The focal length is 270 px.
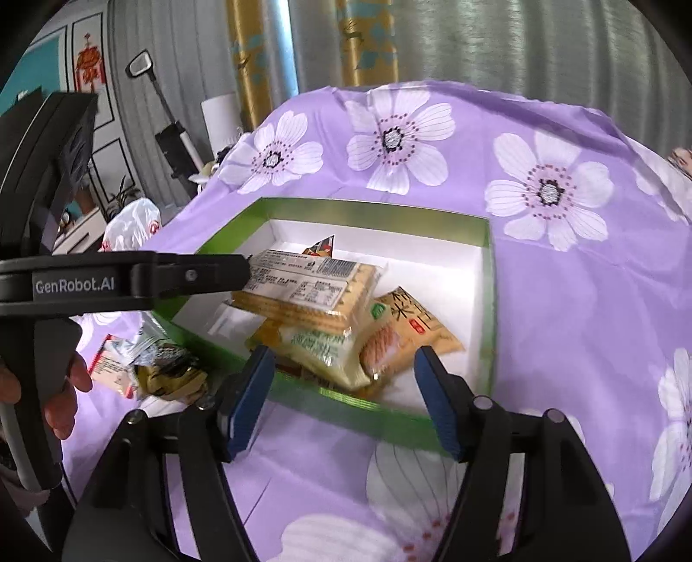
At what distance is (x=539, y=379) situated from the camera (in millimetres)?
168

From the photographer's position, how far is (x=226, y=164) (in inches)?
20.18

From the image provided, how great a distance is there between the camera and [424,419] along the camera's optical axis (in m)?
0.105

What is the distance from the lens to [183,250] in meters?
0.361

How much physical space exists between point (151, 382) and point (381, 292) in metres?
0.226

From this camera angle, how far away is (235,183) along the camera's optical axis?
0.512m

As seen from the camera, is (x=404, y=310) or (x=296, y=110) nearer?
(x=404, y=310)

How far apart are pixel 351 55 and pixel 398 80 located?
0.620 ft

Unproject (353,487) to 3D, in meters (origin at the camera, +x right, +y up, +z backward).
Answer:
(0.004, -0.133, -0.135)

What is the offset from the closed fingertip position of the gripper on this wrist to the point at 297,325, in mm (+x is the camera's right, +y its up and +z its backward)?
(-34, 8, -43)

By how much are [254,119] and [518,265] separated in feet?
3.859

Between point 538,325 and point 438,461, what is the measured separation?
0.160 metres

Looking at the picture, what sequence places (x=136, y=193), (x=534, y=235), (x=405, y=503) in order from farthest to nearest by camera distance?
(x=136, y=193)
(x=534, y=235)
(x=405, y=503)

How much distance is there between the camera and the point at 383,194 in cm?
44.2

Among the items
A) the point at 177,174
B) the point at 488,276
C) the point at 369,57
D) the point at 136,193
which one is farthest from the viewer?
the point at 136,193

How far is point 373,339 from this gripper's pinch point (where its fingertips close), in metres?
0.063

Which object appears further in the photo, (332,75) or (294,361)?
(332,75)

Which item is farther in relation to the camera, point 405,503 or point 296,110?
point 296,110

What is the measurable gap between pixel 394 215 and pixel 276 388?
7.73 inches

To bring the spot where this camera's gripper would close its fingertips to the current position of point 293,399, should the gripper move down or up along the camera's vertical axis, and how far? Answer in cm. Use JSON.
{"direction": "down", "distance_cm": 3.8}

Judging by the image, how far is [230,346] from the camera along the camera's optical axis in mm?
232

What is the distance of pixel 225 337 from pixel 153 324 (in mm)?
78

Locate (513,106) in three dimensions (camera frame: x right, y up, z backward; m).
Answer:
(0.267, 0.284, -0.294)

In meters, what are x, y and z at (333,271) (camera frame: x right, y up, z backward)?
(-0.010, 0.008, -0.183)

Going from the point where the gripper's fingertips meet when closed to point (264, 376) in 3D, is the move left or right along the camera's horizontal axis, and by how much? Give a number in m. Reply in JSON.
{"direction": "left", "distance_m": 0.033}

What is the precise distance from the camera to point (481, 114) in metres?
0.344

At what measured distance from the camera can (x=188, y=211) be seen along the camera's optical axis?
468 millimetres
